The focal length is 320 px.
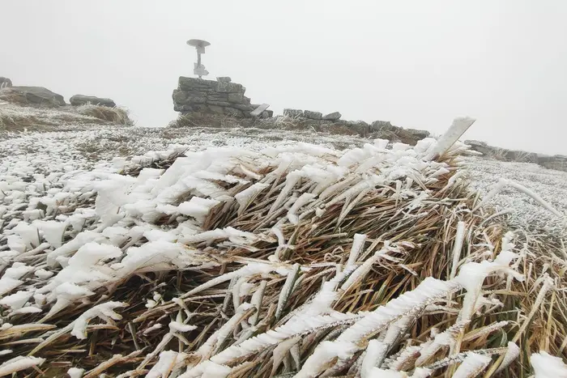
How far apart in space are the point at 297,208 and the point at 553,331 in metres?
0.53

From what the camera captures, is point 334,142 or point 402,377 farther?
point 334,142

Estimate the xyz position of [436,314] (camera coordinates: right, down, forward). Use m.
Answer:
(0.26, 0.21, 0.54)

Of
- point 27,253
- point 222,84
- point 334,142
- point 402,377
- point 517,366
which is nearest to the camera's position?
point 402,377

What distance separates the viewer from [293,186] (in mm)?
844

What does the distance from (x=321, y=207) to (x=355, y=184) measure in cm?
12

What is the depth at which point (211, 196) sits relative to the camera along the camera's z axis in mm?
813

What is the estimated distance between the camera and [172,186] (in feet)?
2.76

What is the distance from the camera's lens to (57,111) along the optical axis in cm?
676

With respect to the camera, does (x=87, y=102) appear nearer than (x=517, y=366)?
No

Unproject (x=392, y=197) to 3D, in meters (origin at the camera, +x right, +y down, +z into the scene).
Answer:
(0.28, 0.02, 0.82)

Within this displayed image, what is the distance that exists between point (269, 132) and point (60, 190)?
3.40 m

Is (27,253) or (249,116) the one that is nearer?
(27,253)

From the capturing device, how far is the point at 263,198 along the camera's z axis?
0.86 metres

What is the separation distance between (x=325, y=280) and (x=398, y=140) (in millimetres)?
6658

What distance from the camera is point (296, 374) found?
1.44ft

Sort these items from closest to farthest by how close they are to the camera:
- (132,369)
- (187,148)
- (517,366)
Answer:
(517,366)
(132,369)
(187,148)

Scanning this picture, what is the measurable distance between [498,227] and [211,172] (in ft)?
2.47

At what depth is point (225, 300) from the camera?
600mm

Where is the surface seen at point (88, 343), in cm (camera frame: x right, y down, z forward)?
(-36, 29, 59)

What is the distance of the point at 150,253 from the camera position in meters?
0.62

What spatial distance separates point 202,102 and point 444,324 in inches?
323

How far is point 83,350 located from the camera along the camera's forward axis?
1.89ft
